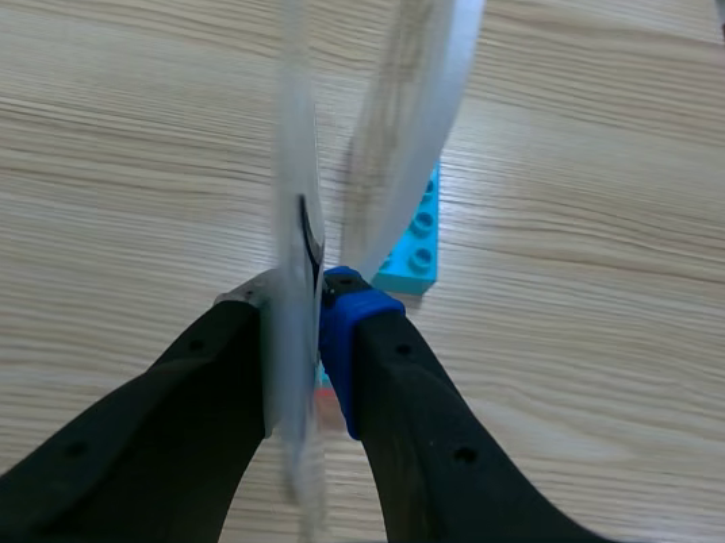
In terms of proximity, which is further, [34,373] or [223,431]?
[34,373]

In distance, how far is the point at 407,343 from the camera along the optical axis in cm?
9.3

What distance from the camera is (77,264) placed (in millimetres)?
214

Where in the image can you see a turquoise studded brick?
(411, 242)

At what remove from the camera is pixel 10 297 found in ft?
0.67

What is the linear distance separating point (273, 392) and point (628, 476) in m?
0.18

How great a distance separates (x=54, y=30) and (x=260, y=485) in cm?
23.1

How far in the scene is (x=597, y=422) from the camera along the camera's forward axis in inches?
9.02

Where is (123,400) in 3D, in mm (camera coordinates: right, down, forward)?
(-34, 18, 74)

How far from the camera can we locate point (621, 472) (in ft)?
0.73

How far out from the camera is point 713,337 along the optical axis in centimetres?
25.5

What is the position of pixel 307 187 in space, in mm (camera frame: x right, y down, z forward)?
(-25, -39, 244)

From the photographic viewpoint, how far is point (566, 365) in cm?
23.6

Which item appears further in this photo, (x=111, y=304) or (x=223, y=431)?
(x=111, y=304)

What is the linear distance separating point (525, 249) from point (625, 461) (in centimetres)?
10.3

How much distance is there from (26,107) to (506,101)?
0.23 meters

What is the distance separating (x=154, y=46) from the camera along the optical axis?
0.26 m

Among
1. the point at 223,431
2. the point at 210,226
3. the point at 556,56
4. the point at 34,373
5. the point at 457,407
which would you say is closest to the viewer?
the point at 457,407
